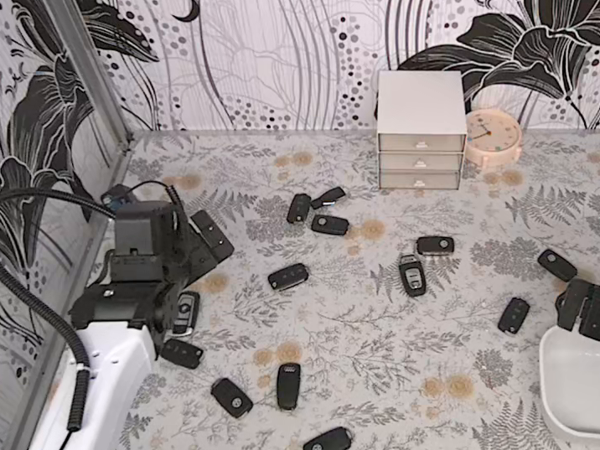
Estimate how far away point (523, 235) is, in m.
1.070
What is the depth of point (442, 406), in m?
0.886
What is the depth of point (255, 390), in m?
0.902
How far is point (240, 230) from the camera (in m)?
1.086
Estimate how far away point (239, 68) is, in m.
1.156
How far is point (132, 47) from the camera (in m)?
1.105
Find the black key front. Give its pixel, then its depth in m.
(323, 447), 0.835 m
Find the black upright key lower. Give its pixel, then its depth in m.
(288, 374), 0.903 m
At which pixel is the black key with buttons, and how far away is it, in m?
(297, 273), 1.019 m
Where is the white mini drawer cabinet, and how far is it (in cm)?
(421, 113), 106.9 cm
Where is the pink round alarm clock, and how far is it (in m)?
(491, 134), 1.195 m
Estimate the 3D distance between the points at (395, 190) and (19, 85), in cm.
63.5
